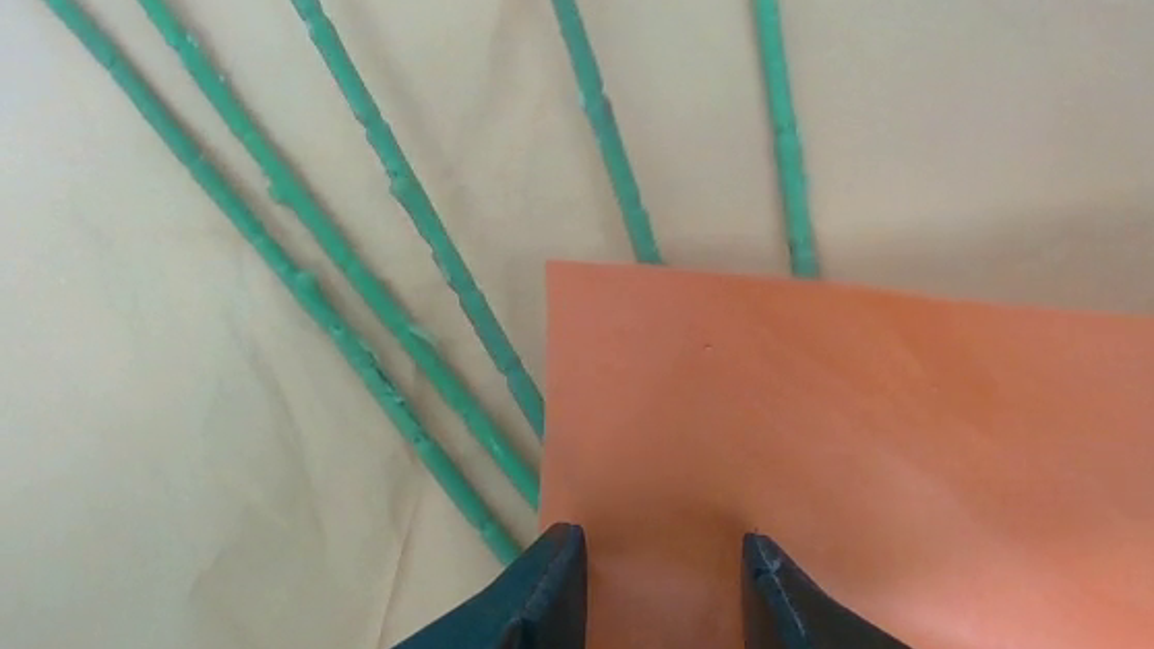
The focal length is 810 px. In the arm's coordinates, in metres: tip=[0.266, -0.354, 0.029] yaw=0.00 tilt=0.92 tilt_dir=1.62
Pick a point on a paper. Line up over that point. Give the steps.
Paper: at (931, 466)
Spot straight below the gripper: (664, 541)
Offset right in the picture ≈ 0.051 m
Offset up in the picture ≈ 0.015 m
Picture right, in the arm's axes = (cos(yaw), sin(yaw)) = (cos(0.00), sin(0.00)) = (1.000, 0.000)
Picture up, in the arm's axes = (-sin(yaw), cos(yaw)) = (0.000, 1.000)
Move = offset right × picture right + offset up × picture up = 0.051 × (1.000, 0.000) + 0.015 × (0.000, 1.000) = (0.051, 0.015) m
Target = tip + move = (0.266, -0.354) + (0.051, 0.015) = (0.317, -0.339) m
Distance to move = √(0.051² + 0.015²) = 0.053 m
Lined up already (within 0.02 m)? 0.053 ≥ 0.02, so no
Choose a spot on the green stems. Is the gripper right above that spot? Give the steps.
Green stems: at (416, 199)
Spot straight below the gripper: (664, 541)
Offset right in the picture ≈ -0.052 m
Offset up in the picture ≈ 0.071 m
Picture right, in the arm's axes = (cos(yaw), sin(yaw)) = (cos(0.00), sin(0.00)) = (1.000, 0.000)
Picture up, in the arm's axes = (-sin(yaw), cos(yaw)) = (0.000, 1.000)
Move = offset right × picture right + offset up × picture up = -0.052 × (1.000, 0.000) + 0.071 × (0.000, 1.000) = (-0.052, 0.071) m
Target = tip + move = (0.266, -0.354) + (-0.052, 0.071) = (0.214, -0.283) m
Distance to move = √((-0.052)² + 0.071²) = 0.088 m
Lined up (within 0.02 m)? 0.088 ≥ 0.02, so no
